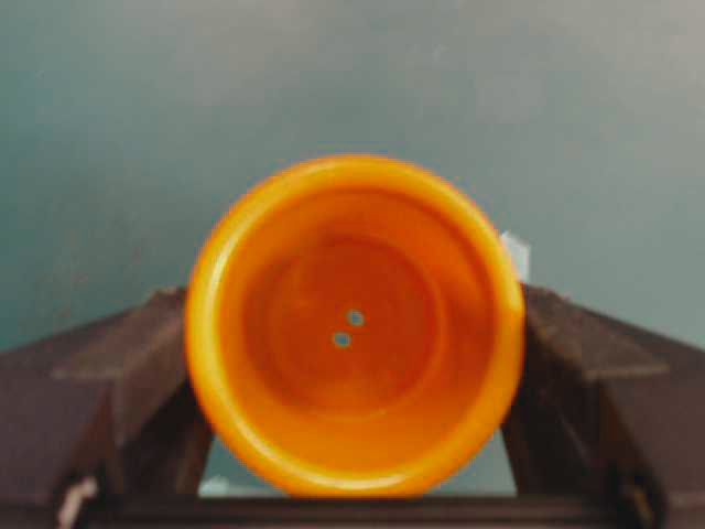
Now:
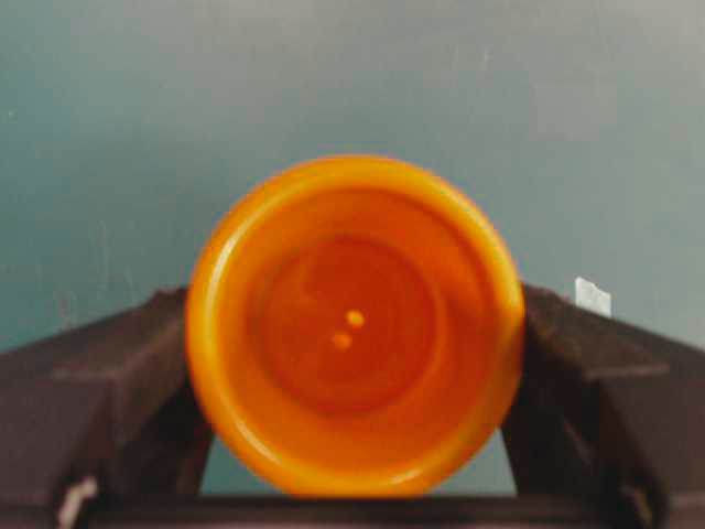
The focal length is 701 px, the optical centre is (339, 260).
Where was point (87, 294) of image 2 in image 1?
[98, 224]
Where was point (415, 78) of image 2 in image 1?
[380, 63]
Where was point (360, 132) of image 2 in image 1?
[333, 104]
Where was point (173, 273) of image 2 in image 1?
[172, 210]
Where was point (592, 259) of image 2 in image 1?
[517, 216]
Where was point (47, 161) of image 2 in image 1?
[71, 113]
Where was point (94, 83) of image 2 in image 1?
[114, 51]
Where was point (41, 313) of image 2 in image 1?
[58, 238]
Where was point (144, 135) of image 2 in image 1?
[154, 96]
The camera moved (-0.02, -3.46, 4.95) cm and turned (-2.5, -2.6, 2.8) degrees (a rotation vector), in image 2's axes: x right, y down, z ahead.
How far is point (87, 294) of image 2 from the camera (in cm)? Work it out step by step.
In image 1: (98, 224)
Lens distortion: small
Corrected for the turn = (98, 224) rotated by (2.5, 2.6, -2.8) degrees = (130, 205)
Shift in y = 205 − 294 = -89 px
Pixels from centre = 205 − 260 = -55 px
Depth = (focal length × move down − pixels from centre × move ahead) / shift = (701 × (-3.46) − (-55) × 4.95) / (-89) = (-2425.46 − (-272.25)) / (-89) = -2153.21 / (-89) = 24.2 cm
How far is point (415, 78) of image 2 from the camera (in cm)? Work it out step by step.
In image 1: (380, 63)
Lens distortion: small
Corrected for the turn = (380, 63) rotated by (2.5, 2.6, -2.8) degrees = (402, 26)
Shift in y = 26 − 78 = -52 px
Pixels from centre = 26 − 260 = -234 px
Depth = (focal length × move down − pixels from centre × move ahead) / shift = (701 × (-3.46) − (-234) × 4.95) / (-52) = (-2425.46 − (-1158.3)) / (-52) = -1267.16 / (-52) = 24.4 cm
